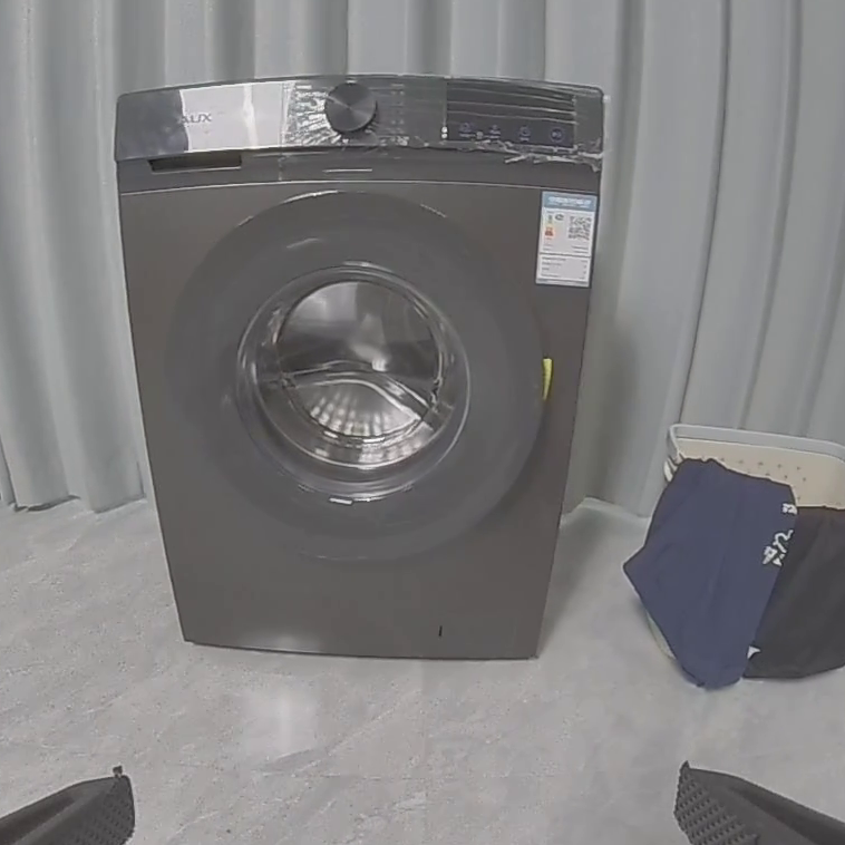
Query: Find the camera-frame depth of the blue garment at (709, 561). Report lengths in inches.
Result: 30.3
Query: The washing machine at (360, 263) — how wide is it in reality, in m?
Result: 0.583
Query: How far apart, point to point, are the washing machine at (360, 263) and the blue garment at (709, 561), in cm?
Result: 62.4
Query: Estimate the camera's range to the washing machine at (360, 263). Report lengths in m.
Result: 0.649
